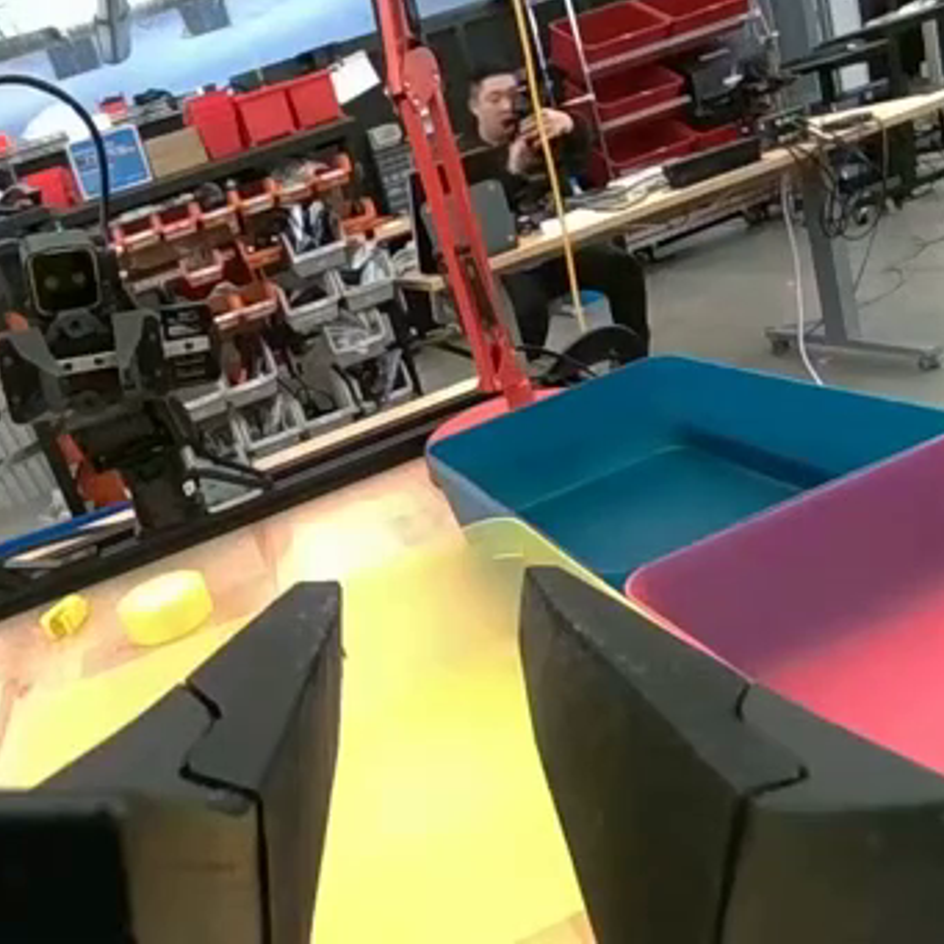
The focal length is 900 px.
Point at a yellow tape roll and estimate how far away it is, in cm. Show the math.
Pixel: (167, 607)
Opposite edges: (125, 628), (207, 587)
Size in pixels = √((207 - 125)² + (628 - 587)²) = 92 px
Physical size ≈ 6.0 cm
Depth = focal length · physical size / size in pixels = 900 · 6.0 / 92 = 58.7 cm
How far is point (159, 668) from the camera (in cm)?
55.9
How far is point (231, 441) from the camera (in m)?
2.455
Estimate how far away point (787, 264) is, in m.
4.154
